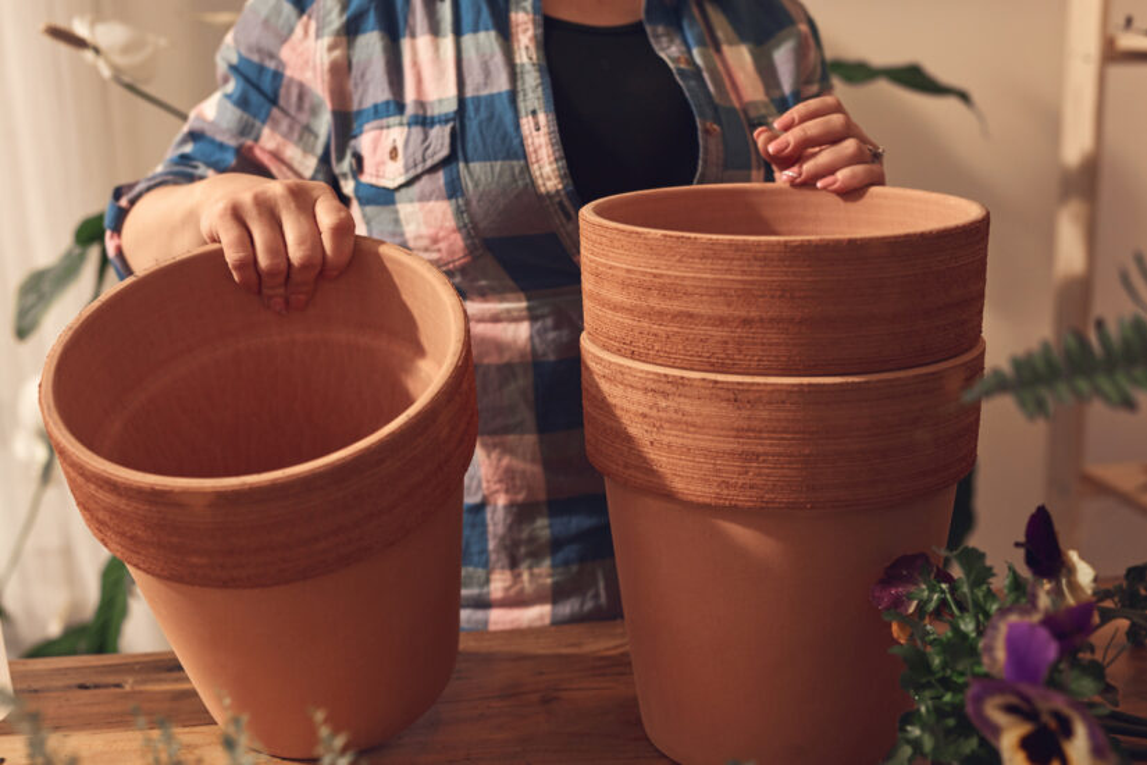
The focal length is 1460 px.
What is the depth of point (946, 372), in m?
0.956
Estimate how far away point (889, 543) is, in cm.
98.4
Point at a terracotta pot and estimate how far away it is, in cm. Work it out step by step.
Location: (783, 278)
Edges: (583, 276), (983, 281)
Size in the image = sqrt((983 - 583)^2 + (281 - 276)^2) = 400 px
True size: about 26.1 cm
Distance from the camera = focal length * true size / size in the image = 1460 * 26.1 / 400 = 95.3 cm
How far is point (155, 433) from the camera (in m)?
1.115
